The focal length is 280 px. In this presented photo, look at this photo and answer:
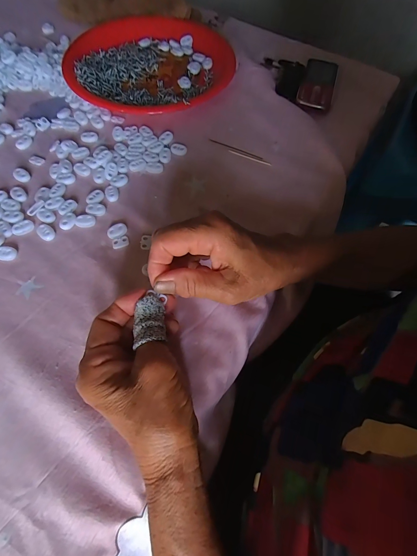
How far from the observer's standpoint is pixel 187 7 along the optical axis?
464 millimetres

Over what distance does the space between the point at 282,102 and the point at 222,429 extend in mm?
443

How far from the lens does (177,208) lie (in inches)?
13.06

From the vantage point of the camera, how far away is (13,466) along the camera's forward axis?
21.3cm

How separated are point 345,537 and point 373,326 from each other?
168mm

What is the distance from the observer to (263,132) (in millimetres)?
390

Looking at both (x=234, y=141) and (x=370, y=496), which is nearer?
(x=370, y=496)

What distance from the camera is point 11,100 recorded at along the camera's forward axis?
15.69 inches

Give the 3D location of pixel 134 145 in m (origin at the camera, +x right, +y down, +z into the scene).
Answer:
(-0.099, -0.177, 0.368)

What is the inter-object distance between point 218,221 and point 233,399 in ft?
0.58

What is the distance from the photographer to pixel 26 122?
1.233ft

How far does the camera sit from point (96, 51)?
1.471 feet

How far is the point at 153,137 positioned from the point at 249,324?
28.0 centimetres

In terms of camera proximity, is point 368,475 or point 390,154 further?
point 390,154

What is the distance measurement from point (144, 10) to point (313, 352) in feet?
2.02

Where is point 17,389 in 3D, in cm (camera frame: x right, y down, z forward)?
(-16.4, 9.6, 23.6)

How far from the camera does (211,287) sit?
0.714 ft

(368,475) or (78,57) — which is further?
(78,57)

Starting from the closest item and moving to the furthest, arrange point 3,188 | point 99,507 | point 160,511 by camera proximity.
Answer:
point 160,511 → point 99,507 → point 3,188

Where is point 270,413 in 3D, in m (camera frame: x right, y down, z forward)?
(0.054, 0.116, 0.237)

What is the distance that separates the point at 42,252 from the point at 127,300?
147 millimetres

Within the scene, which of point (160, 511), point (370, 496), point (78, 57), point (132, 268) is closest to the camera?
point (370, 496)

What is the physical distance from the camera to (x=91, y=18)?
0.49m
